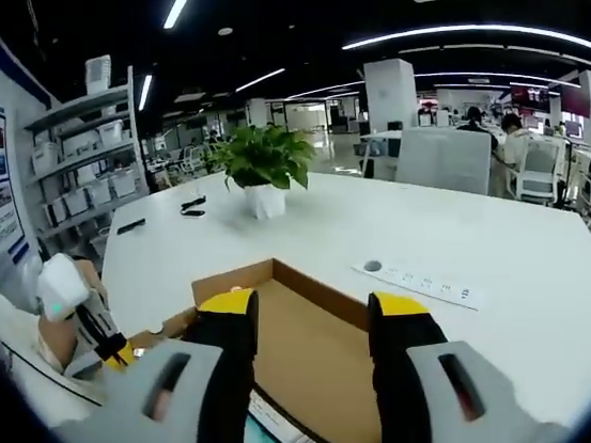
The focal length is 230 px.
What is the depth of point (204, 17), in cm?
200.6
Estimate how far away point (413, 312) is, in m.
0.078
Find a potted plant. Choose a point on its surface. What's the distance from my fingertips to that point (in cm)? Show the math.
Where the fingertips would meet: at (324, 284), depth ~ 12.8 cm
Potted plant: at (267, 156), depth ~ 69.6 cm
Ahead = object depth - fingertip depth = 69.6 - 12.8 = 56.8 cm
Right of the fingertips ~ -13.0 cm
Down from the fingertips ~ -16.8 cm
Straight-line distance = sqrt(ahead**2 + right**2 + down**2) = sqrt(56.8**2 + (-13.0)**2 + (-16.8)**2) = 60.6 cm
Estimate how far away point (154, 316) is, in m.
0.344
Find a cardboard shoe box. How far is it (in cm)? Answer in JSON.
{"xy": [312, 363], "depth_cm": 19.8}
